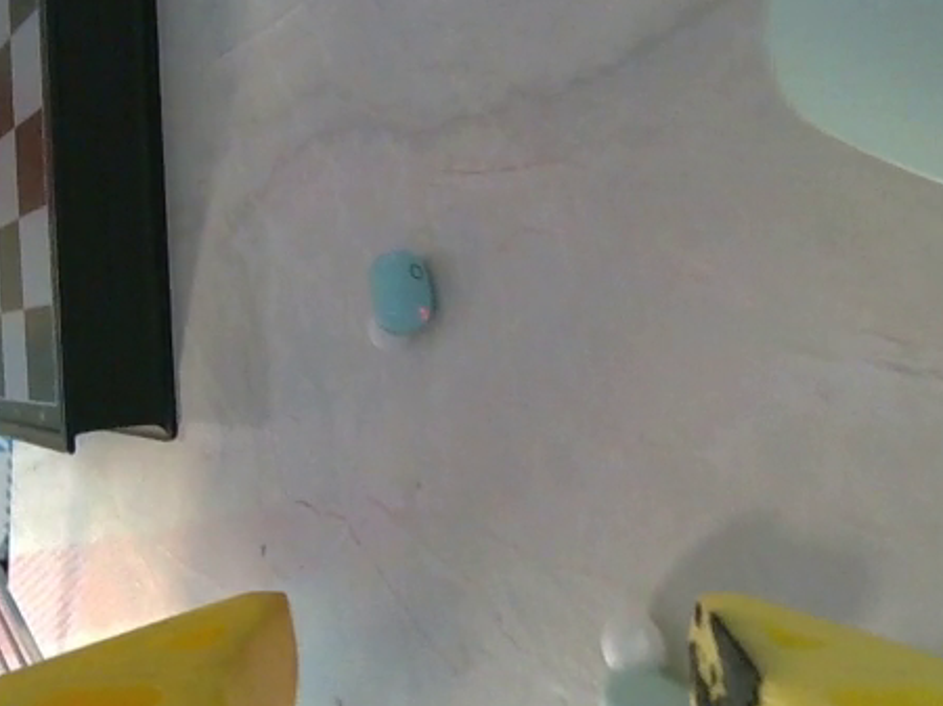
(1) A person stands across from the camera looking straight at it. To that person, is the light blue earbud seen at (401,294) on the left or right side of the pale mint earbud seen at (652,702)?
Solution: right
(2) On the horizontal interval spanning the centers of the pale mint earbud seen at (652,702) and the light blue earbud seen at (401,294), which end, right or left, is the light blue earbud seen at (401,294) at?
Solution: left
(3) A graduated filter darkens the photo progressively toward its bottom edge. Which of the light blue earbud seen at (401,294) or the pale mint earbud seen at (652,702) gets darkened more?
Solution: the pale mint earbud
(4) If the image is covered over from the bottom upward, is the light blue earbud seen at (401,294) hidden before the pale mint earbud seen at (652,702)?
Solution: no
